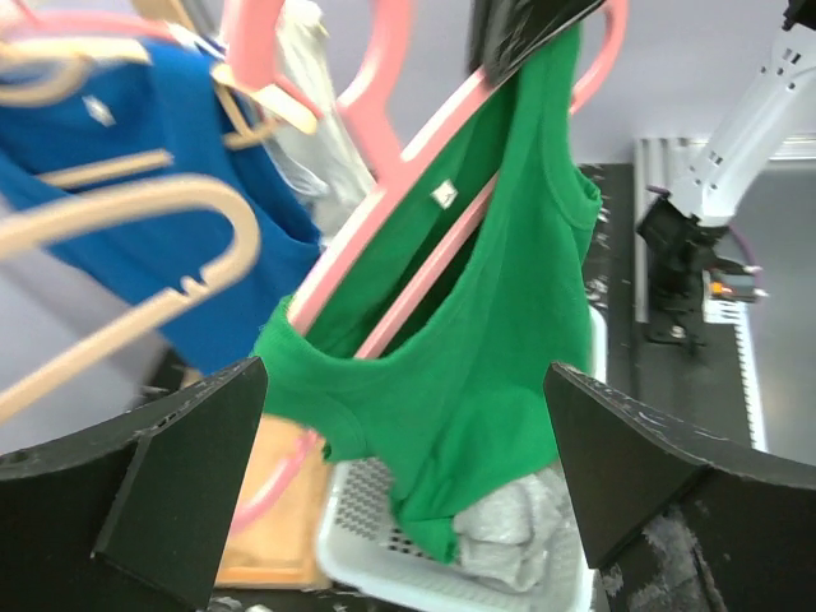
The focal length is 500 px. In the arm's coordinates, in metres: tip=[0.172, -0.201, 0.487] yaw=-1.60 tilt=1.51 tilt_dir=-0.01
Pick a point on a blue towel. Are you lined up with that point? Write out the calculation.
Blue towel: pixel (162, 105)
Going straight down, the gripper lands at: (503, 585)
Offset right in the image: about -0.205 m
Offset up in the image: about 0.280 m
Image right, in the arm's axes = (cos(yaw), sin(yaw)) = (cos(-1.60), sin(-1.60)) = (-0.029, -1.000)
Image up, in the arm's axes = (-sin(yaw), cos(yaw)) = (1.000, -0.029)
Move = offset right * image right + offset up * image up = -0.205 * (-0.029, -1.000) + 0.280 * (1.000, -0.029) = (0.286, 0.197) m
New position = tip + move = (0.172, -0.201) + (0.286, 0.197) = (0.458, -0.004) m
Length of the move = sqrt(0.286^2 + 0.197^2) = 0.347 m
Lined up (within 0.02 m)? 0.347 >= 0.02, so no
